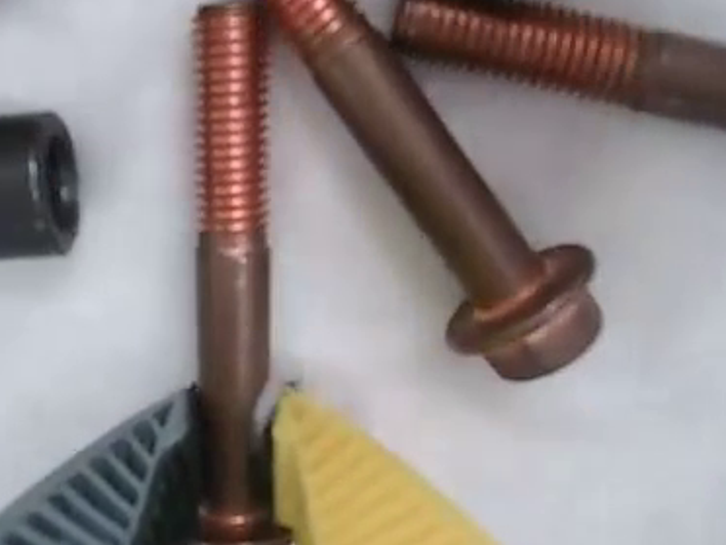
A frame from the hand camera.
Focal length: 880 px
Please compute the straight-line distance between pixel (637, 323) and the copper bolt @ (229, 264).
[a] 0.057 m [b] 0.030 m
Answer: a
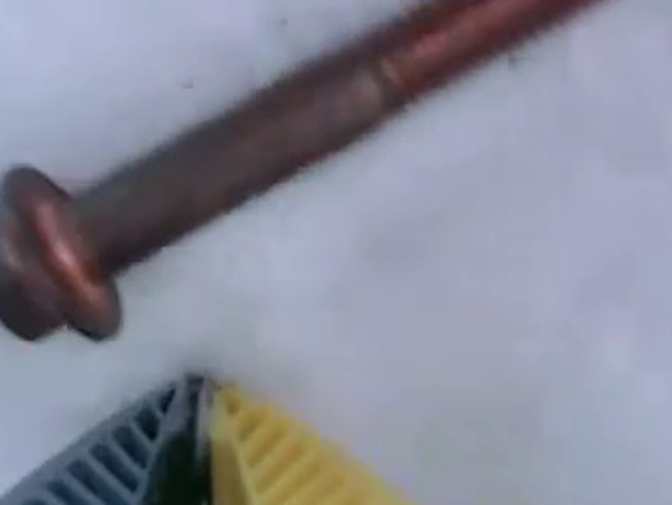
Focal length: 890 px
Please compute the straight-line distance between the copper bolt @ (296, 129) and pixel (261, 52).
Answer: 0.011 m
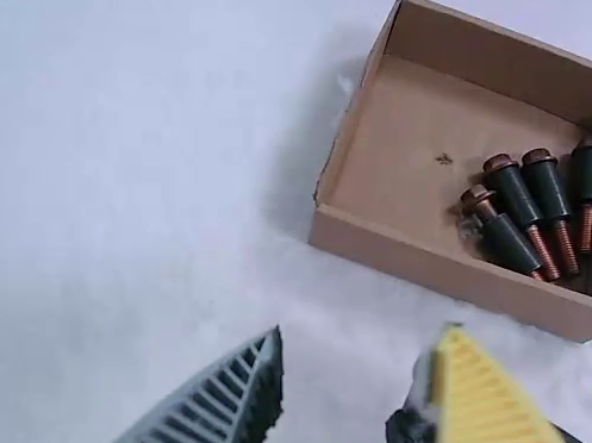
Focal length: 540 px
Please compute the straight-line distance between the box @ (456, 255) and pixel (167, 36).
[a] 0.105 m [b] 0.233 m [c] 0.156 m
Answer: b
